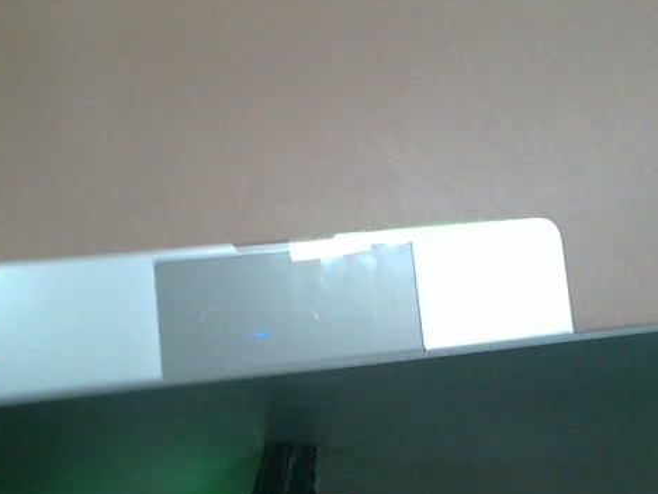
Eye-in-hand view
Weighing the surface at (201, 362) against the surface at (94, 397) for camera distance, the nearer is the surface at (94, 397).
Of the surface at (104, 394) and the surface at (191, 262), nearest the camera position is the surface at (104, 394).
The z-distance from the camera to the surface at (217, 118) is 29.8 cm.
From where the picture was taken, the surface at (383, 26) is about 31.6 cm away.
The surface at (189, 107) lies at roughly 29.7 cm from the camera.
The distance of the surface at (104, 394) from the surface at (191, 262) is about 13.2 cm.
